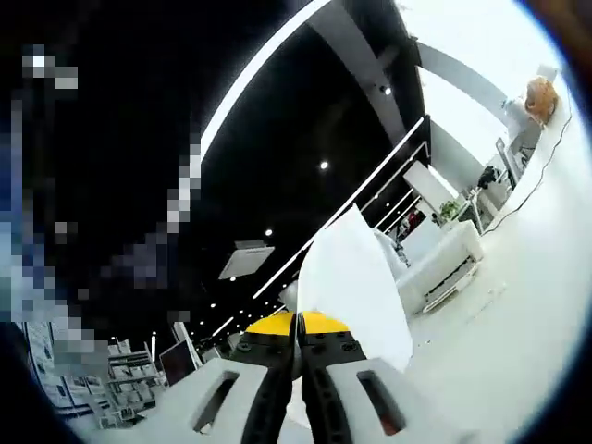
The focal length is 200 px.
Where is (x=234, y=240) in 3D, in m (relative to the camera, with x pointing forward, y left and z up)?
(3.355, 1.109, -0.275)

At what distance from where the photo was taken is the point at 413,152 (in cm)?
442.7

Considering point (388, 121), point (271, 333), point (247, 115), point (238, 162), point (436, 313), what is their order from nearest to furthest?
1. point (271, 333)
2. point (436, 313)
3. point (247, 115)
4. point (238, 162)
5. point (388, 121)

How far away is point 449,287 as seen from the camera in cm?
50.3

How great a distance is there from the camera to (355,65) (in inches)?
72.64

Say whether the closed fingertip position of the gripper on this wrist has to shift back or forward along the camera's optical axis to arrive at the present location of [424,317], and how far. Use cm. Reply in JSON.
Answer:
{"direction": "forward", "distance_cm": 38.0}

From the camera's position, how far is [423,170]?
448.5 centimetres

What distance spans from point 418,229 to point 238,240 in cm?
303.3

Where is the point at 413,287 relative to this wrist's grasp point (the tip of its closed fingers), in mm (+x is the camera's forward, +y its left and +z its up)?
(474, -417, -172)

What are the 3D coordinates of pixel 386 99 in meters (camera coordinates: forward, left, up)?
(2.532, -1.507, 2.127)

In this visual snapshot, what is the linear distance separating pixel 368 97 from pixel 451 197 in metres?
3.65

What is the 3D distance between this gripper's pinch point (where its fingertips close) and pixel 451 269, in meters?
0.70

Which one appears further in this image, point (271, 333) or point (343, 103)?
point (343, 103)

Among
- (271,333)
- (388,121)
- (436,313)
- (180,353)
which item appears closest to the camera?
(271,333)

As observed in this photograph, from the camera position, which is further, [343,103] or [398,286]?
[343,103]

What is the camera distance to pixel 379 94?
241.0 cm

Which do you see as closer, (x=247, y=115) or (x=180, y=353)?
(x=180, y=353)

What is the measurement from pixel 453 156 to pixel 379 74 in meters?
3.11

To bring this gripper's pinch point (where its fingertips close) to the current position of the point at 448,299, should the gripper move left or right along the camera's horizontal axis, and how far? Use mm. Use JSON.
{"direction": "right", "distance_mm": 490}

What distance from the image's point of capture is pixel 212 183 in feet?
7.63

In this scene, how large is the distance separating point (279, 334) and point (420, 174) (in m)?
5.84

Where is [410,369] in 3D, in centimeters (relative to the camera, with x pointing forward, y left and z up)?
(29.0, -25.3, -32.1)

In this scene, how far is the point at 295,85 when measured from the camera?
1847 mm

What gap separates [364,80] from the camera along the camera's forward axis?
83.00 inches

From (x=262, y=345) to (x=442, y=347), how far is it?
1.433 feet

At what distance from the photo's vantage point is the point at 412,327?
1.688 ft

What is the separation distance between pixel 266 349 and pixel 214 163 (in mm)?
2416
